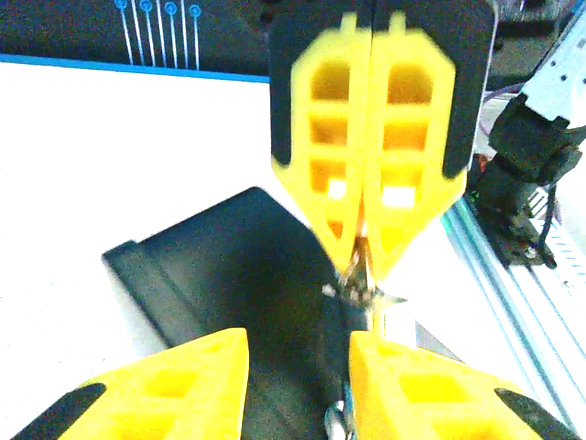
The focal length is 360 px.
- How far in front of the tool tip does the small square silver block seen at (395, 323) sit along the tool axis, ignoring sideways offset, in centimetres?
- 0.8 cm
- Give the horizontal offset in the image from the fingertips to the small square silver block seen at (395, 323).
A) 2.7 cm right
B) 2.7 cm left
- A) 2.7 cm right
